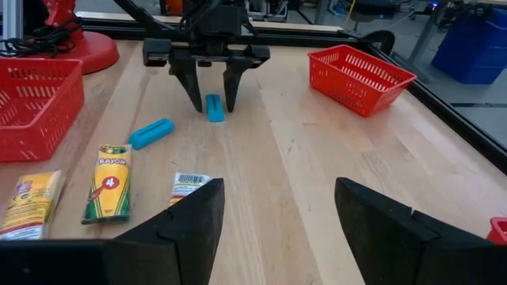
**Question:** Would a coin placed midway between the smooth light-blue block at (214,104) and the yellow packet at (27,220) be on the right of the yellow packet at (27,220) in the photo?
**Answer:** yes

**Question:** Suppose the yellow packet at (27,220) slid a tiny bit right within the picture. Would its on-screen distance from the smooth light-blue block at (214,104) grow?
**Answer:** no

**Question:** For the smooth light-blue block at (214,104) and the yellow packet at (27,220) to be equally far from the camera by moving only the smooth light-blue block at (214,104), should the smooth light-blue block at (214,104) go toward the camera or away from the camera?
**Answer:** toward the camera

